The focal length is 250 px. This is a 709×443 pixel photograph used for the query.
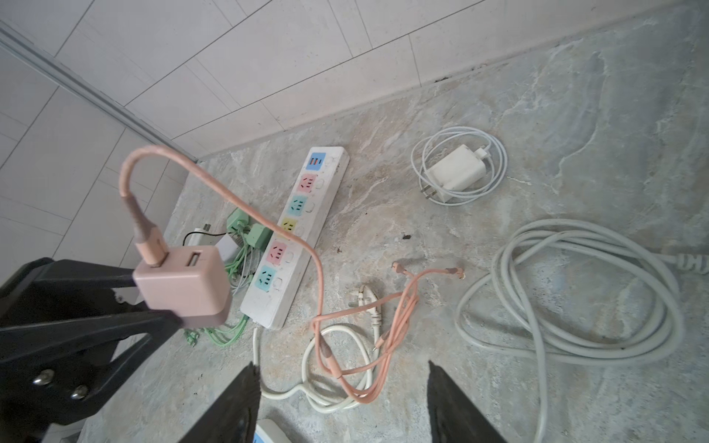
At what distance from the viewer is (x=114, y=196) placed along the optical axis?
0.668 meters

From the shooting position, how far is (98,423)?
53.7cm

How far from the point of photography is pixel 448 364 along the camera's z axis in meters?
0.267

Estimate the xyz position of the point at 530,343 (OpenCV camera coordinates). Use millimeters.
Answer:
(183, 95, 240)

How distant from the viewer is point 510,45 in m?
0.376

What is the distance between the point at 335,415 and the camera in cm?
30.5

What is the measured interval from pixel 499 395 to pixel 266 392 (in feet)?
0.957

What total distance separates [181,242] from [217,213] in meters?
0.129

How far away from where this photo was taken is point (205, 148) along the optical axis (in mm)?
766

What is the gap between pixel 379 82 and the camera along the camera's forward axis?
469 mm

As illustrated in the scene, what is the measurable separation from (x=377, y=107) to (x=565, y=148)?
0.296 meters

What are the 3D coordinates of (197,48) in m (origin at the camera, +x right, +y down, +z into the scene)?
(-0.276, -0.341, 0.476)

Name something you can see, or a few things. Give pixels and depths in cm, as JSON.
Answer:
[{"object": "multicoloured power strip", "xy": [303, 226], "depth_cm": 40.5}]

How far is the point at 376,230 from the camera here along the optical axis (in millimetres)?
370

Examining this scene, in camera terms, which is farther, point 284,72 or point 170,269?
point 284,72

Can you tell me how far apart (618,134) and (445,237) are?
7.94 inches

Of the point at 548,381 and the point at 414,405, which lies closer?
the point at 548,381

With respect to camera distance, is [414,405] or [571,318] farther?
[414,405]
